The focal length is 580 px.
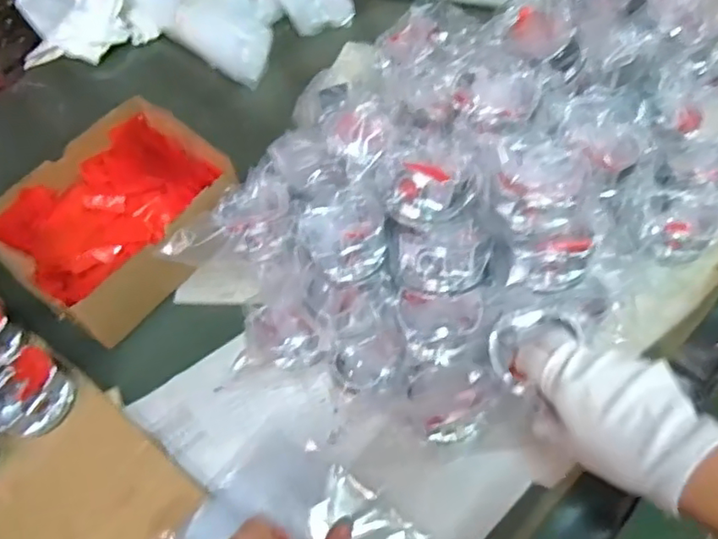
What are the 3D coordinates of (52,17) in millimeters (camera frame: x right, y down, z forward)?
(-403, -332, 770)

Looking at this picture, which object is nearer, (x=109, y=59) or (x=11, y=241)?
(x=11, y=241)

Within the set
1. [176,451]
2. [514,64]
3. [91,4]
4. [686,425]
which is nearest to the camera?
[686,425]

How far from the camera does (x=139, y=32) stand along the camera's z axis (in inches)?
29.67

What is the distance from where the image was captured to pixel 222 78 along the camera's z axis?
721 millimetres

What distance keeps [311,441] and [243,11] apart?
51.0 centimetres

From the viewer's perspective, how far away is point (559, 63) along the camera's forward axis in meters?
0.495

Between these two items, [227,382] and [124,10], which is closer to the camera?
[227,382]

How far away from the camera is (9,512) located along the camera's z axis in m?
0.505

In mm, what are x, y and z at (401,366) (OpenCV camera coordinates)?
(37, 83, 500)

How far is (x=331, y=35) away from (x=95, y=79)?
0.305 meters

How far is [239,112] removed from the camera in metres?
0.701

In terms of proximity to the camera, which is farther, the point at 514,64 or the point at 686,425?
the point at 514,64

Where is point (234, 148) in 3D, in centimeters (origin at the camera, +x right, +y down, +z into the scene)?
(-14.5, -14.2, 68.2)

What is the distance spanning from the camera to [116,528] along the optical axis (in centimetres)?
49.7

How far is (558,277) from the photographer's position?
18.35 inches

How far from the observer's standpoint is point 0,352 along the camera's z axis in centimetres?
54.0

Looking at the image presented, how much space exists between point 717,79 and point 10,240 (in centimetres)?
74.7

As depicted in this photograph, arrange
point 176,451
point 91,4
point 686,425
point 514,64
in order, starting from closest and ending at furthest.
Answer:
point 686,425 → point 514,64 → point 176,451 → point 91,4

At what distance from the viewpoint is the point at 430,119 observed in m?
0.522

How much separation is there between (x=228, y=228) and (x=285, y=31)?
354mm

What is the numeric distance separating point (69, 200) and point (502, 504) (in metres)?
0.501

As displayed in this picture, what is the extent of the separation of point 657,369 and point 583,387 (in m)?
0.056
